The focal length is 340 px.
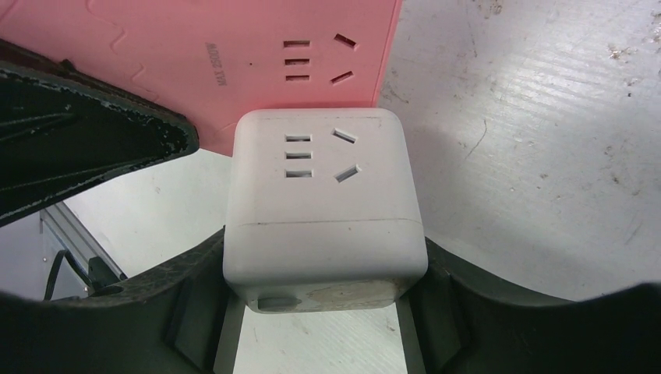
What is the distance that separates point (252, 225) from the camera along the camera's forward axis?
91 millimetres

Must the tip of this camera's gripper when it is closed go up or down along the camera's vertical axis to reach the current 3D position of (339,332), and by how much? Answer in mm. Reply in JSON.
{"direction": "down", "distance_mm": 78}

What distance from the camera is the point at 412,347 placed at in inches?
4.33

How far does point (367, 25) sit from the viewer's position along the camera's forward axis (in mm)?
94

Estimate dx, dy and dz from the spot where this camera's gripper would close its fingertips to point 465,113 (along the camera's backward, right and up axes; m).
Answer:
(-0.010, 0.068, 0.053)

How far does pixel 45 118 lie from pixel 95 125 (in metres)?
0.012

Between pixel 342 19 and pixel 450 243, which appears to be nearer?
pixel 342 19

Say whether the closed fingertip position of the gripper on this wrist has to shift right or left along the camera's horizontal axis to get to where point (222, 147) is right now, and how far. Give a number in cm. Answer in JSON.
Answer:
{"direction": "left", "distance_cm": 3.7}

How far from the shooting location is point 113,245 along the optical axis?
1.358 feet

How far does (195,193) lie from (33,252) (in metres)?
0.476

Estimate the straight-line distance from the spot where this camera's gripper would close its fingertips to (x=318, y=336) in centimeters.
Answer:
12.0

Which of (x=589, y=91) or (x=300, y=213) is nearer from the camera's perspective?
(x=300, y=213)

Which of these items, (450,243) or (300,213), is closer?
(300,213)

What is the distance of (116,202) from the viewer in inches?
15.43

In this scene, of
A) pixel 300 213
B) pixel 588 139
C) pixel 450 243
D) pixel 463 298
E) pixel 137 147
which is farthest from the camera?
pixel 450 243

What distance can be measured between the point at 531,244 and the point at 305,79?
123mm

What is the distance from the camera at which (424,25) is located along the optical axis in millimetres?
165

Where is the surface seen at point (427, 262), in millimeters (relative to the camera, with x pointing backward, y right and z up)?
(-92, 27, -21)

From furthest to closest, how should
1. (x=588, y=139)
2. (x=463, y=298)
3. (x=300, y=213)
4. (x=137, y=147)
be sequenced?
(x=588, y=139), (x=137, y=147), (x=300, y=213), (x=463, y=298)

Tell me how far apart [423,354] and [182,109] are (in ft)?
0.354

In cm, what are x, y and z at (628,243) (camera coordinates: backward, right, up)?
(-13.1, 11.8, -2.2)

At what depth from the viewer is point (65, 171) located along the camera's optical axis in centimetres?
10.8

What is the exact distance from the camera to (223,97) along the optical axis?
4.31 inches

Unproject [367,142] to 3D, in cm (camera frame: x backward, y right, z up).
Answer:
(-10.6, 1.2, 1.4)

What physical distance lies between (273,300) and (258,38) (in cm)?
7.7

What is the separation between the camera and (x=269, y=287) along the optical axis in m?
0.090

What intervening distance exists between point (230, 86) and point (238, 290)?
0.062 m
